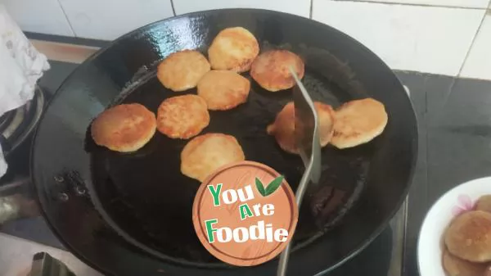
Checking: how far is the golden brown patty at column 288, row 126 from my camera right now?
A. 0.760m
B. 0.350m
A.

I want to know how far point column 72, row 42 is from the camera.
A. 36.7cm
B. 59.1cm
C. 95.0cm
C.

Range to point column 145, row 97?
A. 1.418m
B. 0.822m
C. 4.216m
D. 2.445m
B.

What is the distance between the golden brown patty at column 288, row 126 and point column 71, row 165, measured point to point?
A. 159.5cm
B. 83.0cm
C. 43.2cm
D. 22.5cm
D.

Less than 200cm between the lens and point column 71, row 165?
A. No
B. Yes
B.

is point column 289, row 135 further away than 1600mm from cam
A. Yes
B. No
B.

